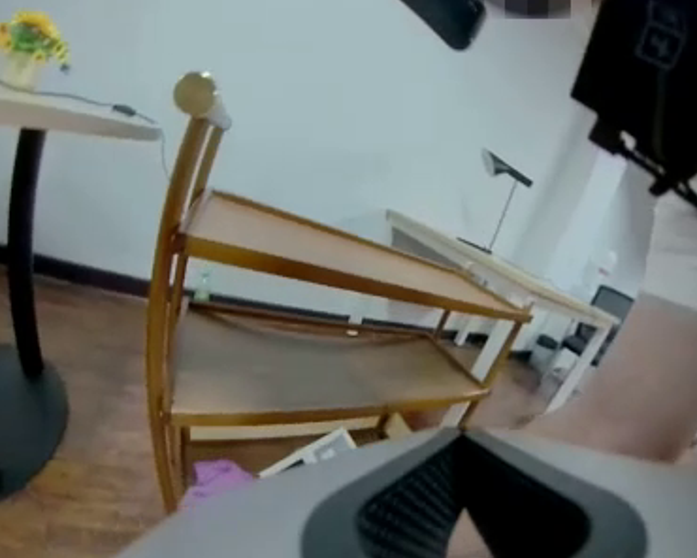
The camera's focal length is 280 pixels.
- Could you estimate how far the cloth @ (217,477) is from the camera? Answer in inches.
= 12.6
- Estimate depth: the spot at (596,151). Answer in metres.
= 1.415
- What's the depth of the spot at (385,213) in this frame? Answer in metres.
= 1.401
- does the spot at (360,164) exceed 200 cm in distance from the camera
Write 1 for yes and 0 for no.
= 0
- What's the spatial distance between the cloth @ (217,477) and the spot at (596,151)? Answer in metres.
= 2.467
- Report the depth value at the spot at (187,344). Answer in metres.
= 0.436
